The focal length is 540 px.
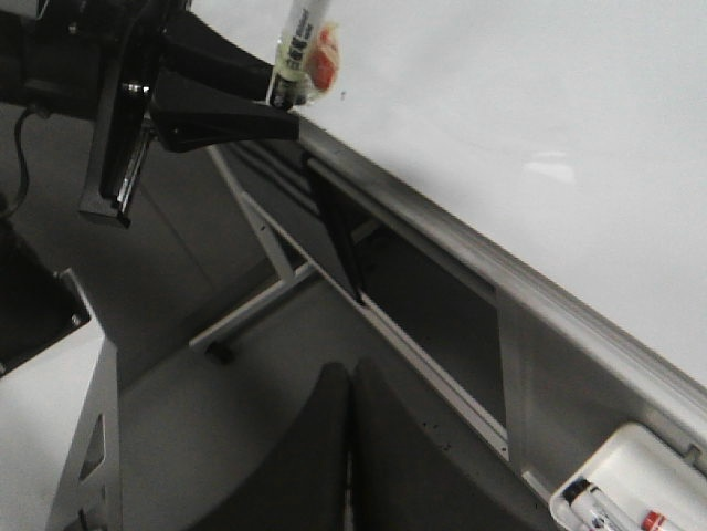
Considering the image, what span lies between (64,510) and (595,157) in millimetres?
470

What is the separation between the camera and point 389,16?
0.356 meters

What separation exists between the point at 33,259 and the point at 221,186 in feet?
2.463

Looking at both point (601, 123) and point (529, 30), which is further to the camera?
point (529, 30)

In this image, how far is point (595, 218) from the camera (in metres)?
0.253

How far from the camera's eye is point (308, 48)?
0.236m

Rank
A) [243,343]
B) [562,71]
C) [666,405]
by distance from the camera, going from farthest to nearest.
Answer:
[243,343] > [562,71] > [666,405]

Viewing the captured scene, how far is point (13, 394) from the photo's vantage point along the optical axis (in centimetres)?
45.8

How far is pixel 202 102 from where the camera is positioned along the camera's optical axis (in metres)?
0.253

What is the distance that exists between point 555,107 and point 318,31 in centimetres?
12.2

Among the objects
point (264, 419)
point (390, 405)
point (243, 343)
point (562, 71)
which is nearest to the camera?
point (390, 405)

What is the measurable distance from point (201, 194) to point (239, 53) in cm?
94.0

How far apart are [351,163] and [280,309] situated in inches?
43.77

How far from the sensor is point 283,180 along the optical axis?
706 millimetres

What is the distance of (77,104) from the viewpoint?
25.4 cm

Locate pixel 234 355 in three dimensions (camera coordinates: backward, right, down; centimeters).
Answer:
(-141.1, -32.1, 26.4)

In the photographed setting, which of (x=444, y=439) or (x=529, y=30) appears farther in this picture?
(x=444, y=439)

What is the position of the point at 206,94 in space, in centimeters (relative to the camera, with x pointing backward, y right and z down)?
(-25.3, -7.1, -7.4)

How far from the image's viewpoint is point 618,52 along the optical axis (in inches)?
9.71

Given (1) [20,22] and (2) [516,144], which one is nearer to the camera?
(1) [20,22]

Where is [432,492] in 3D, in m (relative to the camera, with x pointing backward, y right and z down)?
(-0.067, 0.009, 0.030)

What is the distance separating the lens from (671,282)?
22.9 cm

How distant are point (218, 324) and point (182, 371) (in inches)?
6.15
